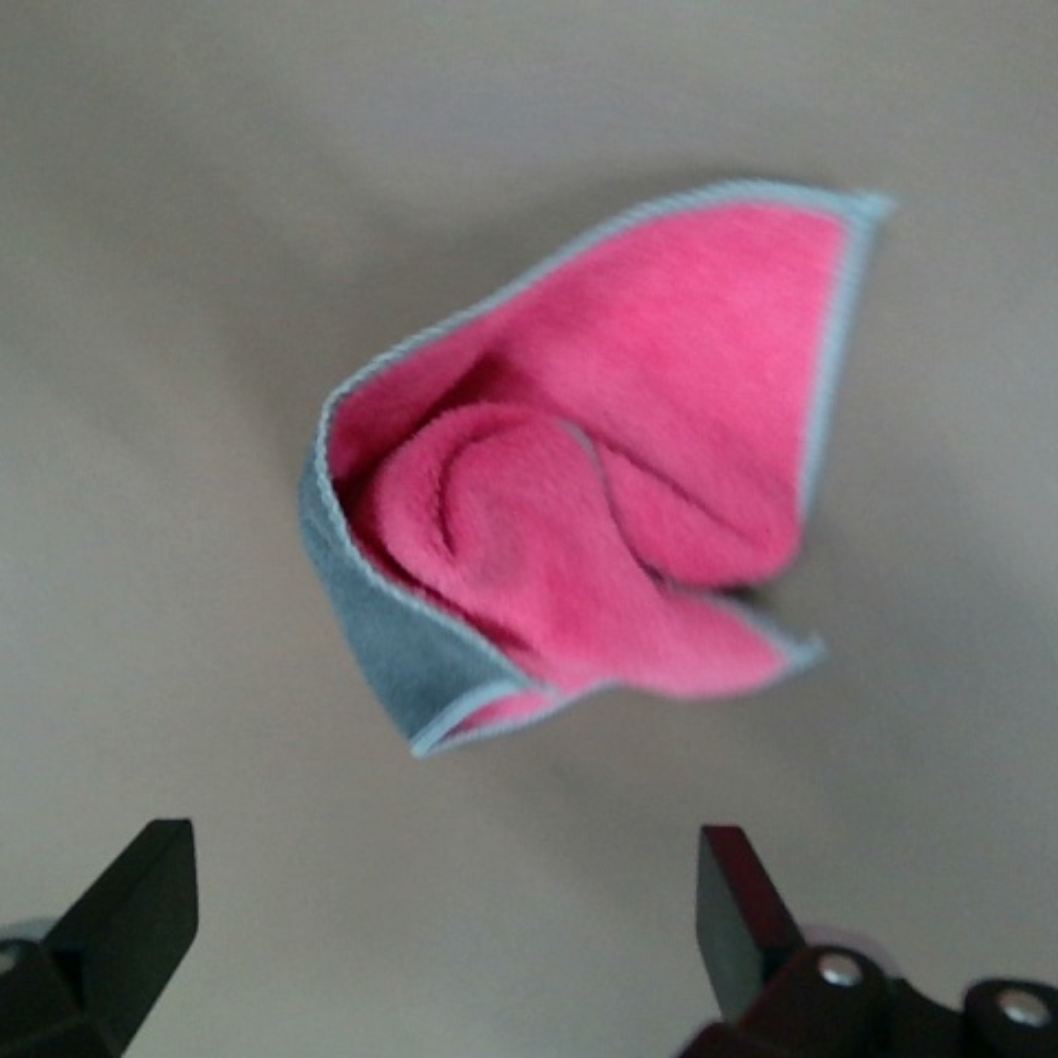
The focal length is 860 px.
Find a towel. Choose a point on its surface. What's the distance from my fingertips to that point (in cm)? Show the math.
Where the fingertips would meet: at (456, 842), depth ≈ 16.4 cm
Towel: at (605, 483), depth ≈ 22.3 cm
Ahead = object depth - fingertip depth = 22.3 - 16.4 = 5.9 cm
Right of the fingertips ≈ 3.5 cm
Down from the fingertips ≈ -7.2 cm
Straight-line distance = √(ahead² + right² + down²) = √(5.9² + 3.5² + (-7.2)²) = 9.9 cm
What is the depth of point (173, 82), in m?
0.226
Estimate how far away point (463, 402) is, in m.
0.225
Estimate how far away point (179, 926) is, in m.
0.142
